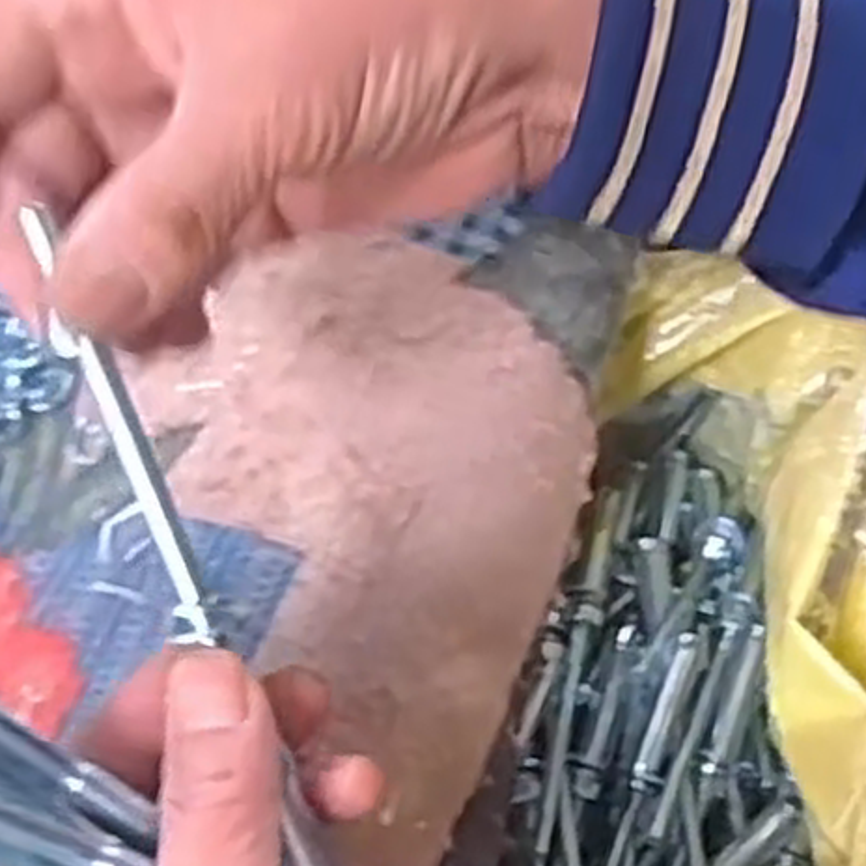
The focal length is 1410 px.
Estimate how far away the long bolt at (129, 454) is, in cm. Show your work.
Endpoints: (23, 208), (208, 648)
Physical size ≈ 8.9 cm
Apparent size = √((208 − 23)² + (648 − 208)²) = 477 px
Distance = focal length × physical size / apparent size = 1410 × 8.9 / 477 = 26.3 cm
